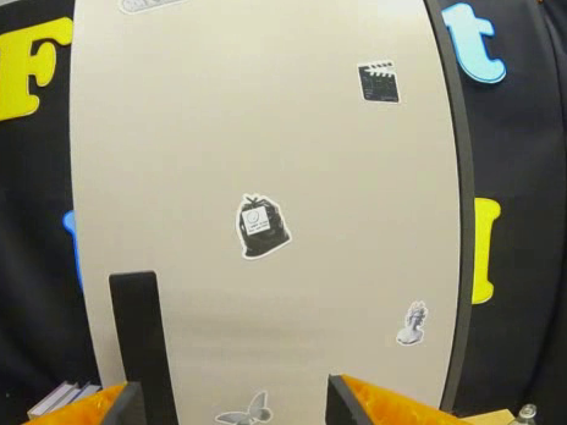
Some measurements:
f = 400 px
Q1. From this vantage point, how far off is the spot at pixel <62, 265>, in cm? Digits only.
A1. 78.5

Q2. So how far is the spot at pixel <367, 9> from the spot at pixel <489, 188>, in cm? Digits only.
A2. 75.0

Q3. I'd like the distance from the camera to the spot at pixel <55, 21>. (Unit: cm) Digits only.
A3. 73.8

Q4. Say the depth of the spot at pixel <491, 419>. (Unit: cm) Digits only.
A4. 75.8

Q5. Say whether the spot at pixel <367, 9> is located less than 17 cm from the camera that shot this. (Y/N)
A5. N

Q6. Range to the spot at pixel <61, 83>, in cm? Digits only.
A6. 75.3

